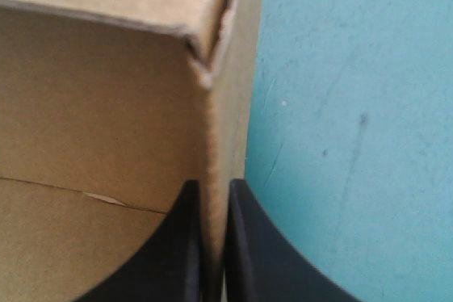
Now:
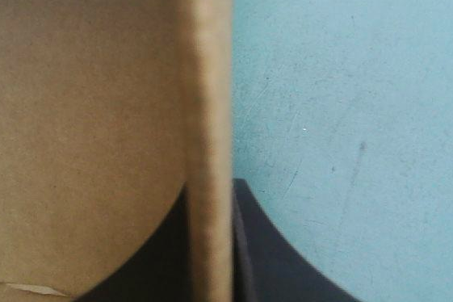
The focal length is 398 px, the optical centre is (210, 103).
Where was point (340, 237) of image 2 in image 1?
[338, 244]
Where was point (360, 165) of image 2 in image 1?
[361, 145]
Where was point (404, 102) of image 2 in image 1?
[418, 53]
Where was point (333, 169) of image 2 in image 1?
[326, 153]
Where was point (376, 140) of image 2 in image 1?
[382, 109]
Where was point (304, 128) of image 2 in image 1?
[284, 101]
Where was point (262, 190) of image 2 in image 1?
hidden
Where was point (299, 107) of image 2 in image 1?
[276, 73]
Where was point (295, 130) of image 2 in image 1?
[273, 104]
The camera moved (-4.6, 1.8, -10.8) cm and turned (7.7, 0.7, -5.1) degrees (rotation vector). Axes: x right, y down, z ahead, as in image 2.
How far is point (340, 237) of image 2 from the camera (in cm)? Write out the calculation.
Same point in image 1: (338, 244)
Lens distortion: small
Corrected for the turn = (338, 244) rotated by (-7.7, -0.7, 5.1) degrees = (324, 318)
Shift in y = 318 − 237 = 81 px
Pixels from centre = 318 − 103 = 215 px
Depth = (focal length × move down − pixels from centre × move ahead) ÷ shift = (398 × 1.8 − 215 × (-10.8)) ÷ 81 = (716.4 − (-2322)) ÷ 81 = 3038.4 ÷ 81 = 37.5 cm
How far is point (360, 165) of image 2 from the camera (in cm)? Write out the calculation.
Same point in image 1: (361, 145)
Lens distortion: small
Corrected for the turn = (361, 145) rotated by (-7.7, -0.7, 5.1) degrees = (352, 213)
Shift in y = 213 − 165 = 48 px
Pixels from centre = 213 − 103 = 110 px
Depth = (focal length × move down − pixels from centre × move ahead) ÷ shift = (398 × 1.8 − 110 × (-10.8)) ÷ 48 = (716.4 − (-1188)) ÷ 48 = 1904.4 ÷ 48 = 39.7 cm
